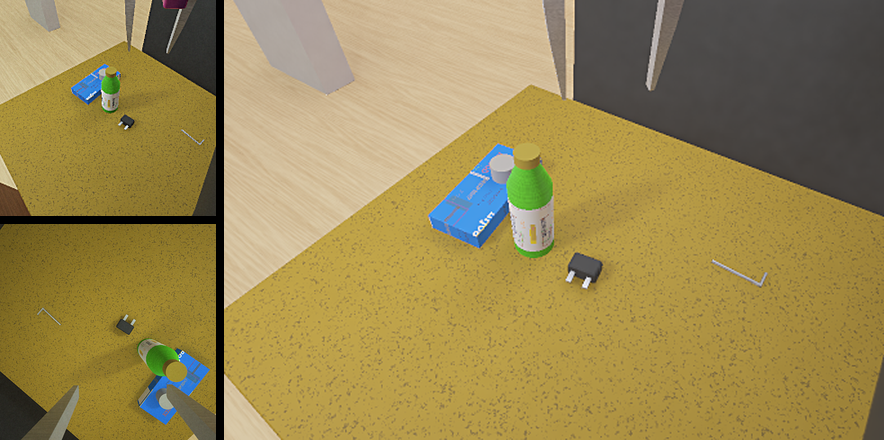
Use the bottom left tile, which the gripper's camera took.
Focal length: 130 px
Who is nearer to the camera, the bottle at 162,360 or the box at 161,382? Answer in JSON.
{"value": "bottle"}

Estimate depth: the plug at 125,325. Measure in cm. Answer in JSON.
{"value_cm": 32.4}

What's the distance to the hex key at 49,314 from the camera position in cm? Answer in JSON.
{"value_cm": 34.8}

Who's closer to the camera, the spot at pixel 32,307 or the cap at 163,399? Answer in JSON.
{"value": "cap at 163,399"}

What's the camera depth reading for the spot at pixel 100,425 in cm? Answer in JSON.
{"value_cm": 37.1}

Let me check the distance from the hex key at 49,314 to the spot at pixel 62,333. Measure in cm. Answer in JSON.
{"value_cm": 6.0}

